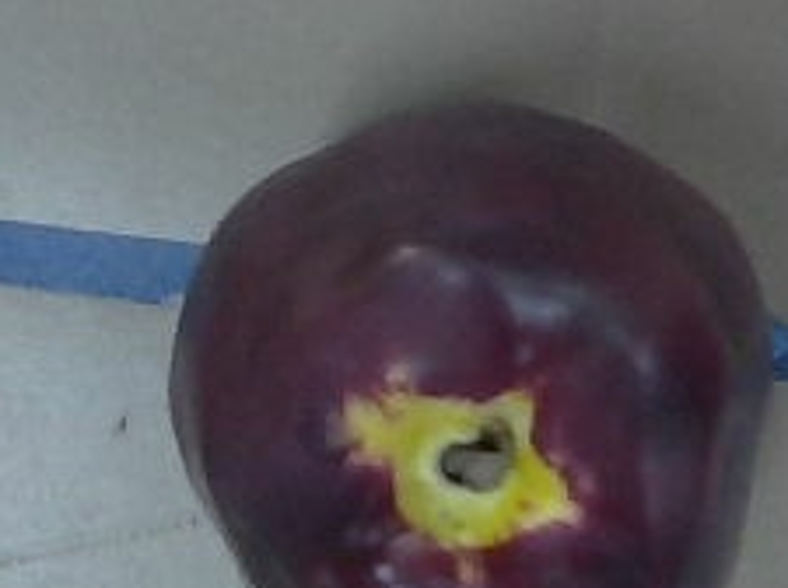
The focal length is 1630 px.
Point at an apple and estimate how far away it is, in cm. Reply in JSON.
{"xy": [474, 414], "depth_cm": 17.2}
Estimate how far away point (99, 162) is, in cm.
24.2
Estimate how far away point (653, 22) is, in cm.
23.5
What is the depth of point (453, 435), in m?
0.173
